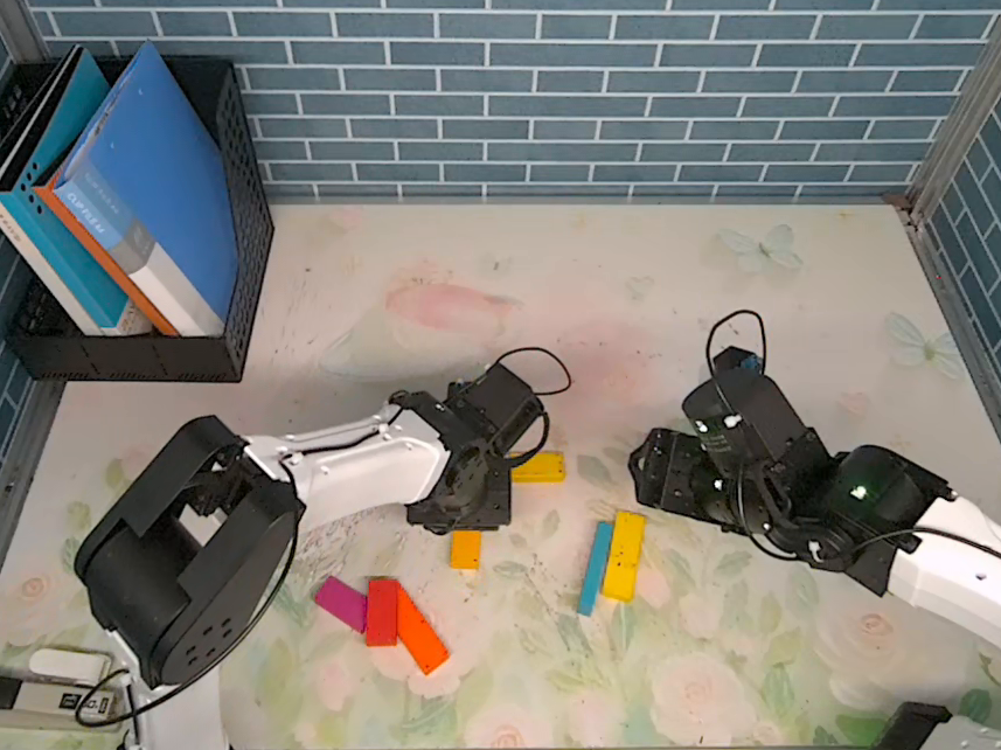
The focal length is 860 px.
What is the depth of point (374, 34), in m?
1.063
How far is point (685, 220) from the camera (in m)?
1.238
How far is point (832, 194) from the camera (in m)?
1.282
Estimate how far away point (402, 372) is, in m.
1.081
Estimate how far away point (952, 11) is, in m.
1.044
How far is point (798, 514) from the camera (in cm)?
56.9
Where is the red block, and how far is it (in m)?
(383, 617), 0.843 m
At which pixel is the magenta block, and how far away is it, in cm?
(333, 597), 87.2 cm
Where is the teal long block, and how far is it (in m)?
(599, 553), 0.878 m
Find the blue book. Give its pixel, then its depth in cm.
(153, 178), 102.3 cm
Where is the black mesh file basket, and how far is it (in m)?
(46, 334), 1.053 m
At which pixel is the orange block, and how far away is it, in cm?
(418, 637), 85.1 cm
